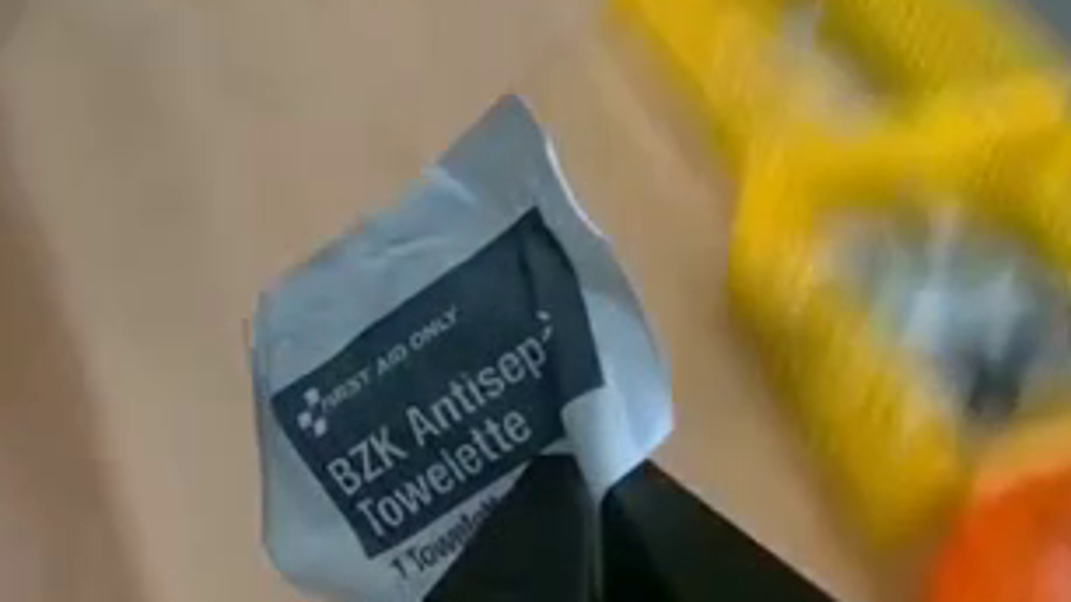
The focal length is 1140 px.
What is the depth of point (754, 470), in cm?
32.8
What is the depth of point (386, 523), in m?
0.112
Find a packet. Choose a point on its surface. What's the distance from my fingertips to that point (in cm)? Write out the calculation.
Where the fingertips would meet: at (605, 499), depth ≈ 10.9 cm
Packet: at (456, 355), depth ≈ 11.2 cm
Ahead = object depth - fingertip depth = 11.2 - 10.9 = 0.3 cm
Right of the fingertips ≈ -1.4 cm
Down from the fingertips ≈ -1.4 cm
Straight-line distance = √(ahead² + right² + down²) = √(0.3² + (-1.4)² + (-1.4)²) = 2.0 cm
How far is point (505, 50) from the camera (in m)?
0.420
